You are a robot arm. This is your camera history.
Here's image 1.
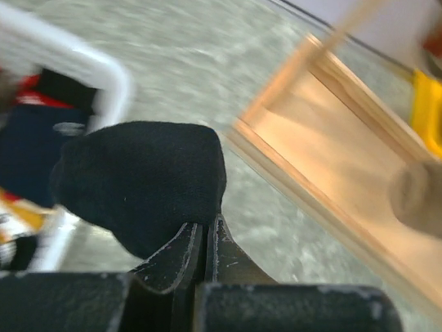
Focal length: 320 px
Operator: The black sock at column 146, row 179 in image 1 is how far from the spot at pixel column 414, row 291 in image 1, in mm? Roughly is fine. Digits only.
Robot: 494
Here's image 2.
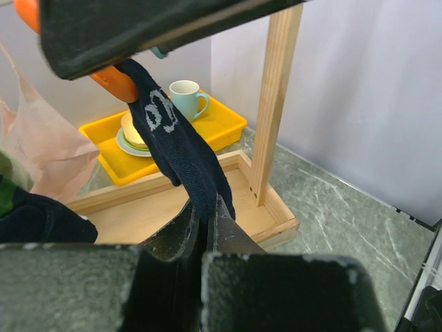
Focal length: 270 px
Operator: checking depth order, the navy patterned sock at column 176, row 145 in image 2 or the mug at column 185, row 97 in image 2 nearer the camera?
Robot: navy patterned sock
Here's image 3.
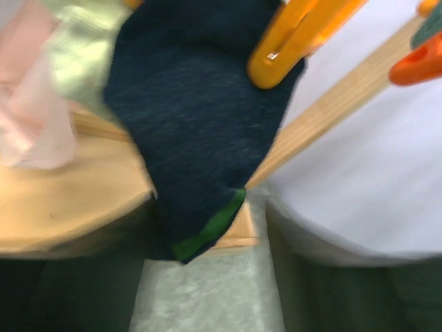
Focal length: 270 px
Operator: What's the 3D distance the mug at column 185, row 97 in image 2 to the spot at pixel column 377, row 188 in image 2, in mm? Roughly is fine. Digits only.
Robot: 543
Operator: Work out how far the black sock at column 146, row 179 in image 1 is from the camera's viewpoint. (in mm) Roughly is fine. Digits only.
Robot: 134
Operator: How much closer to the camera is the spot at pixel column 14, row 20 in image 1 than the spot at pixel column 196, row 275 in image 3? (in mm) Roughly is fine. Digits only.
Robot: 137
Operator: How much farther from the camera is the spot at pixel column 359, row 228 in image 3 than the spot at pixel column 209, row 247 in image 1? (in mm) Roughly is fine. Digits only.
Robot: 536
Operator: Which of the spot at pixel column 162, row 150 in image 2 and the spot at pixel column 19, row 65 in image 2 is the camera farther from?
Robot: spot at pixel column 19, row 65 in image 2
